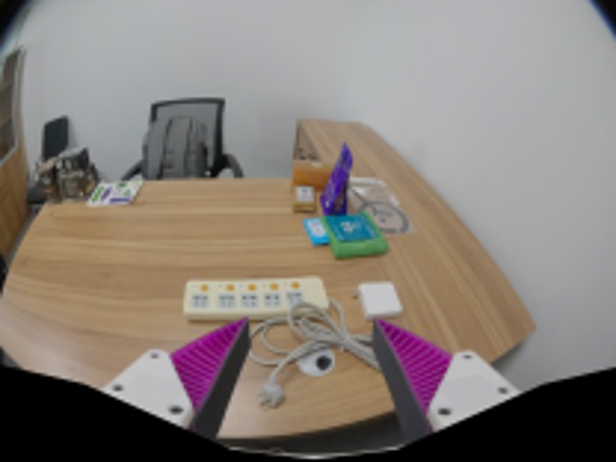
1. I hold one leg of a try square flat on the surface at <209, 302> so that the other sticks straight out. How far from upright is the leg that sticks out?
About 2 degrees.
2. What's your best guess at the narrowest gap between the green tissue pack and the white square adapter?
About 9.9 cm.
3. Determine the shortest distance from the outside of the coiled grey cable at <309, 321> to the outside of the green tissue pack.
About 16.4 cm.
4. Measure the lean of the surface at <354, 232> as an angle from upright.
About 87 degrees.
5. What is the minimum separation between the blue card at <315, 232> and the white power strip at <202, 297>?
About 14.0 cm.
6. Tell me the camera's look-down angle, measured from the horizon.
About 40 degrees.
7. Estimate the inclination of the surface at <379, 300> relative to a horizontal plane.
About 4 degrees.
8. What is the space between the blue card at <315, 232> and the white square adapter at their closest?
About 15.0 cm.
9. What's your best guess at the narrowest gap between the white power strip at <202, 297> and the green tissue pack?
About 11.8 cm.
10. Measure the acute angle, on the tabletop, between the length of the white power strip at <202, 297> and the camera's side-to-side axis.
About 10 degrees.
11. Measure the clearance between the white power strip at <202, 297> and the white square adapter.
About 7.6 cm.
